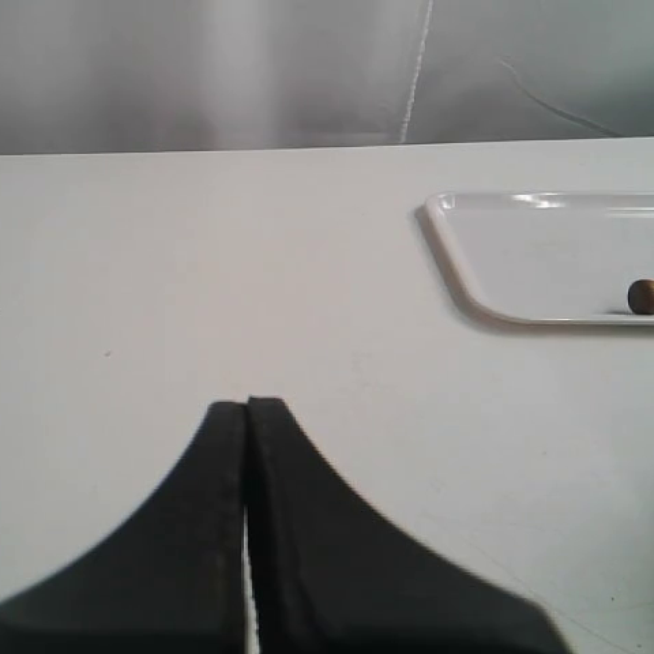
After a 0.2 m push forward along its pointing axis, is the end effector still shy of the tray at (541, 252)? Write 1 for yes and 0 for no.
1
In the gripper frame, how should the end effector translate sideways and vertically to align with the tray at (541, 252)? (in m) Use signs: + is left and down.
-0.218, 0.070
